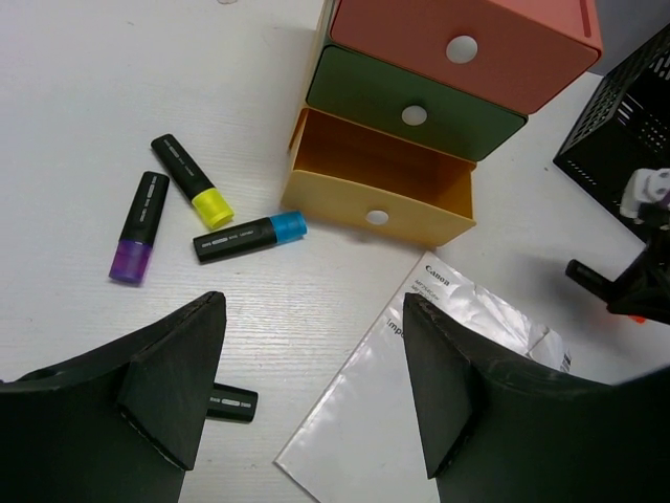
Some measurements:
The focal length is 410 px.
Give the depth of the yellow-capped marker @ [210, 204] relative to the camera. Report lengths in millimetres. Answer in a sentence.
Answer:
From where the picture was taken, the yellow-capped marker @ [210, 204] is about 376 mm away.
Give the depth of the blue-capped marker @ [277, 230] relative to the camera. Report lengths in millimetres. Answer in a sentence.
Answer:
From where the picture was taken, the blue-capped marker @ [277, 230] is about 388 mm away.
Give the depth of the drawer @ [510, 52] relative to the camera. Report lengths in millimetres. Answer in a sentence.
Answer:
From where the picture was taken, the drawer @ [510, 52] is about 294 mm away.
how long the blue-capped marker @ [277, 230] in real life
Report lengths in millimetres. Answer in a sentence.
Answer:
From one end to the other, the blue-capped marker @ [277, 230] is roughly 104 mm.
